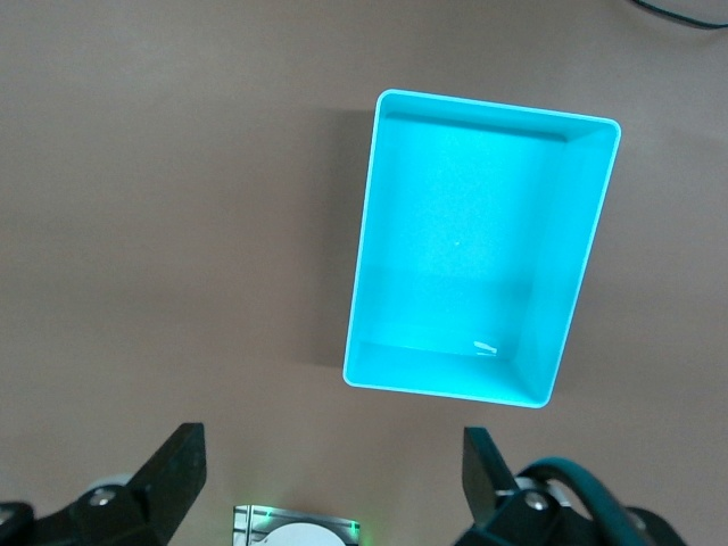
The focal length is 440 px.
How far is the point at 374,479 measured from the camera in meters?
0.663

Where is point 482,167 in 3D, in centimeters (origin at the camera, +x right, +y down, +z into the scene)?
(14.1, -13.1, 53.6)

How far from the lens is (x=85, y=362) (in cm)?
62.0

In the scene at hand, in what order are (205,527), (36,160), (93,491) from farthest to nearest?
(205,527) → (36,160) → (93,491)

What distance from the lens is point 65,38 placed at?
19.93 inches

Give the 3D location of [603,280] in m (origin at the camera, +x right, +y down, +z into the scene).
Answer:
(0.309, 0.007, 0.571)

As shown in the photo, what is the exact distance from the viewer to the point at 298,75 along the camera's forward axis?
512mm

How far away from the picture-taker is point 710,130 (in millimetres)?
518

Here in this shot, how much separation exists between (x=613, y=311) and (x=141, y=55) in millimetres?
670

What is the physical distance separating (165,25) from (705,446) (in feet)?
2.993

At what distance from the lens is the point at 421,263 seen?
1.872 ft

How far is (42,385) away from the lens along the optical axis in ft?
2.072

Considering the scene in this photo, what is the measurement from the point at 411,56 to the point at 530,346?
14.99 inches

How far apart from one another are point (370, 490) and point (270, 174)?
0.487 m

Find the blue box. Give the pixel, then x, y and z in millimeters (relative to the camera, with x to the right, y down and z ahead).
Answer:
(484,243), at (149, -39, 562)

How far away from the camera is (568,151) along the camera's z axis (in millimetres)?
523

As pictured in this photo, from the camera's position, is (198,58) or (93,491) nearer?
(93,491)

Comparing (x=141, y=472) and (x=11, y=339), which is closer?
(x=141, y=472)
